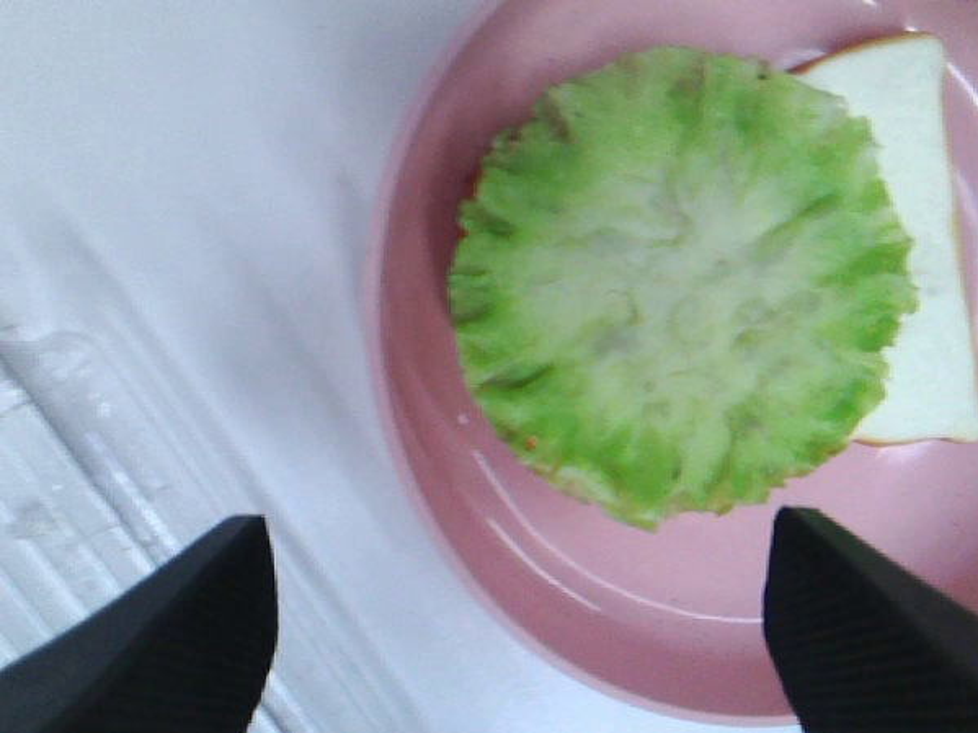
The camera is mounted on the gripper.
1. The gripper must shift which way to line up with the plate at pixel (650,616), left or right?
Right
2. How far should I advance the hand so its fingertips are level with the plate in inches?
3.4 in
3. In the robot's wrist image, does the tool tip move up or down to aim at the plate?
Down
